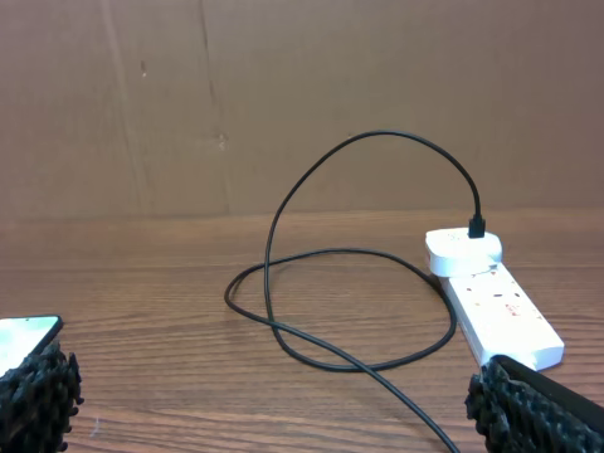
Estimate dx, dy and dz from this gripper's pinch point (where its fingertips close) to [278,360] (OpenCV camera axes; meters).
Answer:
(-0.016, 0.082, 0.259)

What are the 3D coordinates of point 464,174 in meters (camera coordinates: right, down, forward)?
(0.167, -0.054, 0.426)

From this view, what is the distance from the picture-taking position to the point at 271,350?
1.201 feet

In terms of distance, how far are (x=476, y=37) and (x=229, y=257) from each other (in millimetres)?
421

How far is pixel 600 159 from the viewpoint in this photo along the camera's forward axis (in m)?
0.570

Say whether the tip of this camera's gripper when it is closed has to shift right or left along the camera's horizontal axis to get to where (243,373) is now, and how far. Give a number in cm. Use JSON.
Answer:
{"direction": "left", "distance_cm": 4.5}

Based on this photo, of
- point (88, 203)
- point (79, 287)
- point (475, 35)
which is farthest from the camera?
point (88, 203)

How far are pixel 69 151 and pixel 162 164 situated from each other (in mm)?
155

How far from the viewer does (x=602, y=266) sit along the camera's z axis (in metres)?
0.452

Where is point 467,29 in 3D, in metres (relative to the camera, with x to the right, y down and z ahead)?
(0.208, -0.249, 0.520)

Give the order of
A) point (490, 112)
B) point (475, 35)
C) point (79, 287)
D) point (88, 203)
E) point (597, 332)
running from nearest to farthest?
1. point (597, 332)
2. point (79, 287)
3. point (475, 35)
4. point (490, 112)
5. point (88, 203)

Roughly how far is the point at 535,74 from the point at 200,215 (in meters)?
0.514

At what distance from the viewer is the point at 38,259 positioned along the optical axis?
554 mm

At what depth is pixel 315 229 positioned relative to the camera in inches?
22.83

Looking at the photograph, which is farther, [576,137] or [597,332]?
[576,137]

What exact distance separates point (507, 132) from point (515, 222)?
0.123 metres

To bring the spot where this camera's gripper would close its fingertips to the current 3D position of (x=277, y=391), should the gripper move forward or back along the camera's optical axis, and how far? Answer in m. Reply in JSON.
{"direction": "forward", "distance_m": 0.227}

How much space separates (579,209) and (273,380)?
503 mm

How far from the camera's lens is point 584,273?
44.1 centimetres

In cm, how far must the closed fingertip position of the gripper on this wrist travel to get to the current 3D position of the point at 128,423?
26.9

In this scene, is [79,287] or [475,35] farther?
[475,35]

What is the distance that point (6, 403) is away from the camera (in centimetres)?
6.8

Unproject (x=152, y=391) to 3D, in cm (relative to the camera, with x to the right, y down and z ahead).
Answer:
(-12.2, 13.6, 32.9)

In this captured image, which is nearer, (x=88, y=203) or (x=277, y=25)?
(x=277, y=25)

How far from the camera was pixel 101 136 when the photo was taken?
61.9cm

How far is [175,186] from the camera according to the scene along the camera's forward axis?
644 mm

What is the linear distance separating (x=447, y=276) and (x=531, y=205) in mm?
289
